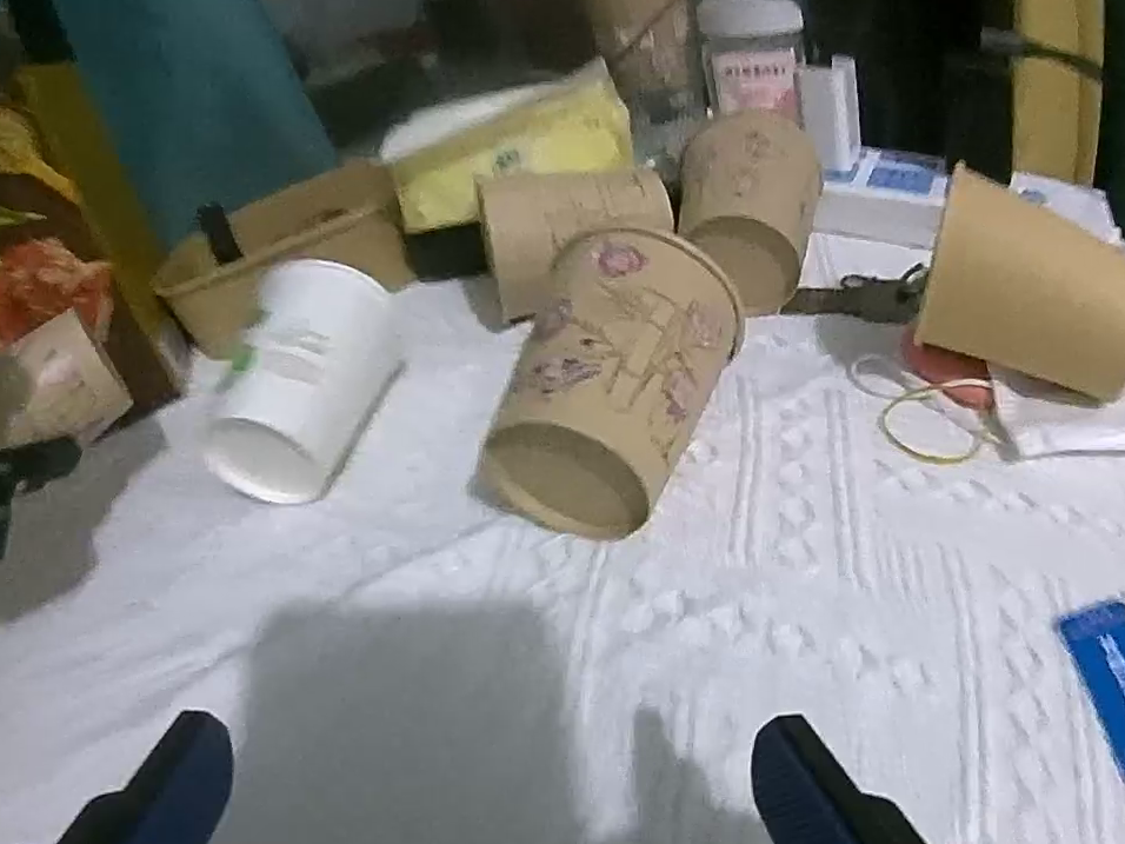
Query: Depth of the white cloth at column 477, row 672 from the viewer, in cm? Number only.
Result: 21
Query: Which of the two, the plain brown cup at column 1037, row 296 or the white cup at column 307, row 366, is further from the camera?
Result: white cup
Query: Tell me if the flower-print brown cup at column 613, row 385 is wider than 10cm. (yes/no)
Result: no
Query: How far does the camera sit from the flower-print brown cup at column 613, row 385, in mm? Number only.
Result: 203
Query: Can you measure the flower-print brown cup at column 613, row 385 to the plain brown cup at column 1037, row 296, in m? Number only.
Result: 0.15
